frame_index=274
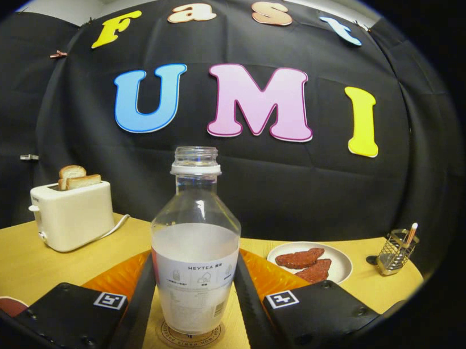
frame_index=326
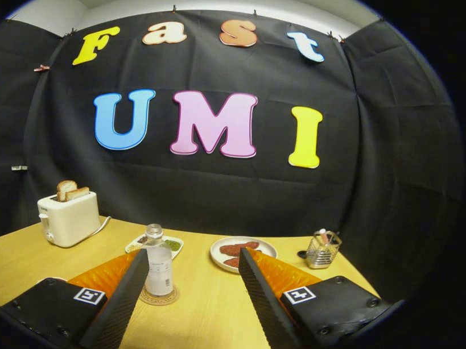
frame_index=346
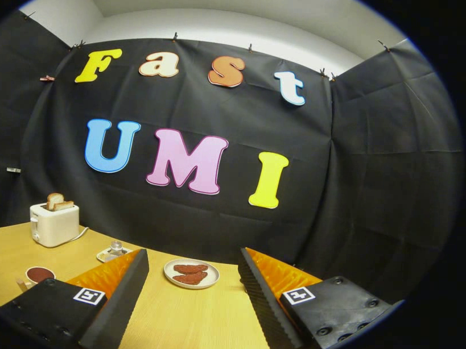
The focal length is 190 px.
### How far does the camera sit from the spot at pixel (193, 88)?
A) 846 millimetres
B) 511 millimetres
A) 846 millimetres

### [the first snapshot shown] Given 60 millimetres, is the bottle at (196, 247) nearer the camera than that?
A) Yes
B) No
B) No

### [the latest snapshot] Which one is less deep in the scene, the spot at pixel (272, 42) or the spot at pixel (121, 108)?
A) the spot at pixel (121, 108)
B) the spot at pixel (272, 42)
A) the spot at pixel (121, 108)

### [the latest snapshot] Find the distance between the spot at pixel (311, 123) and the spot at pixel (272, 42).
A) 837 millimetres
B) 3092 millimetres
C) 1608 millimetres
A) 837 millimetres

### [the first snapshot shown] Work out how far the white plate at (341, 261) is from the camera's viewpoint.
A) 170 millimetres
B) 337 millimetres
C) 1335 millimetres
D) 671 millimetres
B) 337 millimetres

